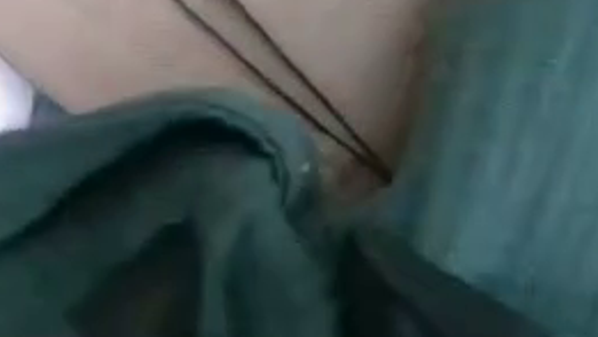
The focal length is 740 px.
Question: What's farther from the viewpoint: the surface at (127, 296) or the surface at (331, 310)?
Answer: surface at (331, 310)

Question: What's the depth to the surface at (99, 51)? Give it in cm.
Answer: 13.5

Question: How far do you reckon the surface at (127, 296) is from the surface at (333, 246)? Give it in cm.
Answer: 3.7

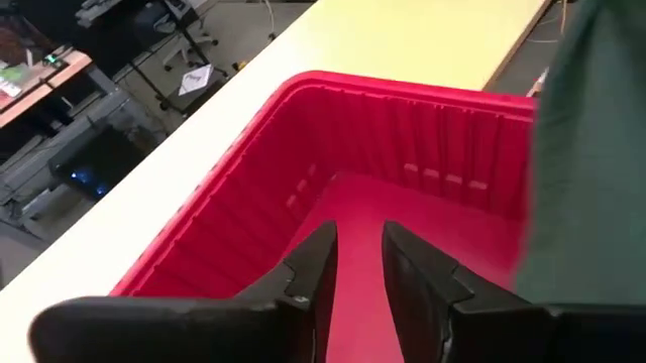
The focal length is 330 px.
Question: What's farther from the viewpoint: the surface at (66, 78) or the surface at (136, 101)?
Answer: surface at (136, 101)

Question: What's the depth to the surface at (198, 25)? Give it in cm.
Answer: 417.0

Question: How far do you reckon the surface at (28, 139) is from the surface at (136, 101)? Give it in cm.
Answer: 76.9

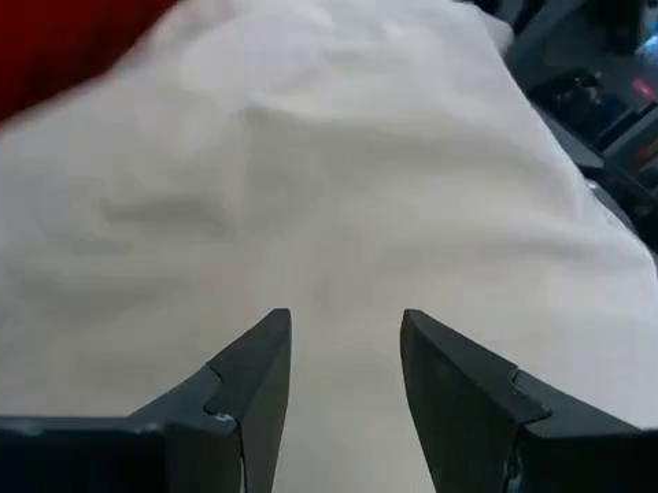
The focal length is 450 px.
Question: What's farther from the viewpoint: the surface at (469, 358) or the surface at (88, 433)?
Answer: surface at (469, 358)

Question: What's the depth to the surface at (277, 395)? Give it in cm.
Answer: 8.3

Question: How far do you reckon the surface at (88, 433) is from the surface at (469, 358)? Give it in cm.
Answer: 6.2

